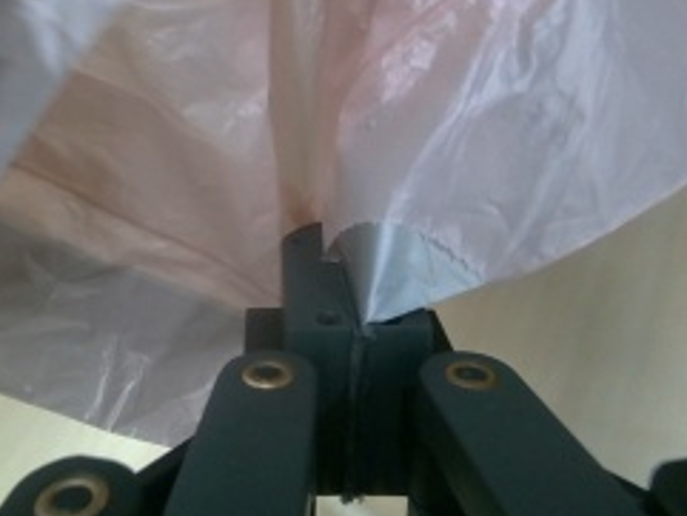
What's the as-the-crow-flies distance from the point at (7, 477) to the point at (340, 283) in cm? Answer in JSON.
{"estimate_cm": 30.9}

Depth estimate for the point at (329, 277), please. Measure in cm. Answer in JSON.
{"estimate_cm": 9.5}

How far is the point at (491, 394) from me, looking through this camera in cm? Answer in JSON.
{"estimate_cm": 7.2}

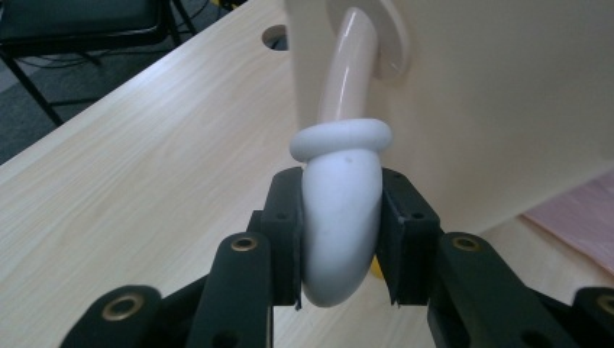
What's the as-the-crow-flies distance from the point at (83, 237) to the point at (116, 129) in cm? Answer in JSON.
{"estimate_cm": 11.5}

Depth estimate for the point at (64, 119), please. Measure in cm. Answer in JSON.
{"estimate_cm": 110.8}

How far is the point at (304, 247) from me, looking through this camera in cm? Answer in JSON.
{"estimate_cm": 8.3}

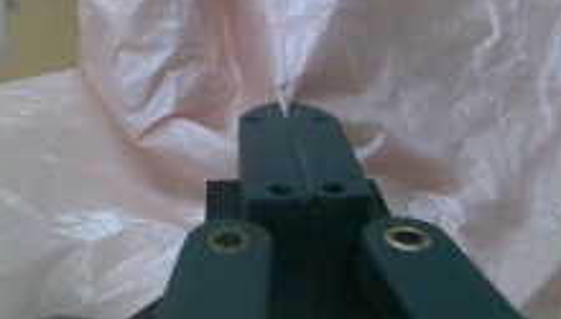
What's the as-the-crow-flies distance from the point at (383, 233) to the point at (307, 289) in cm? Answer in JSON.
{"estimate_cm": 1.6}

Depth estimate for the point at (457, 276), please. Measure in cm. Answer in JSON.
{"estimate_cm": 6.7}

How far is the point at (297, 207) from me, looking through this camera in cm? Answer in JSON.
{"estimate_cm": 8.1}

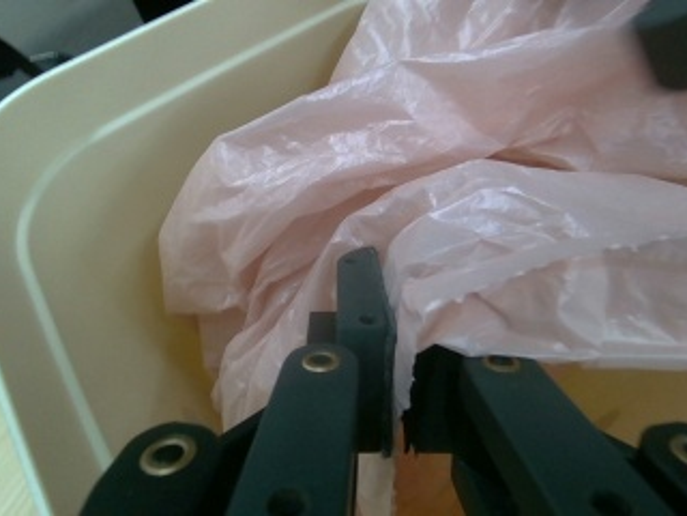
What's the as-the-crow-flies distance from the bag at (531, 216) to the point at (269, 97) in cm? Answer in JSON.
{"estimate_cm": 11.4}

Depth estimate for the point at (340, 390), please. Measure in cm. Answer in JSON.
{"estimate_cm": 6.5}

How far is the point at (494, 364) from me, looking through this camera in cm? Answer in JSON.
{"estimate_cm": 7.3}

